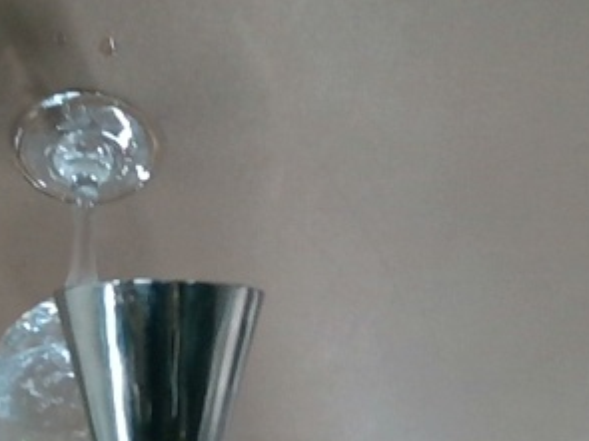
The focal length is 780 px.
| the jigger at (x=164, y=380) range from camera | 5.4 inches |
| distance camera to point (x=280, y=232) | 17.0 inches |
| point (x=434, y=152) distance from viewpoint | 15.9 inches |
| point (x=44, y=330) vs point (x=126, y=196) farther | Point (x=126, y=196) |
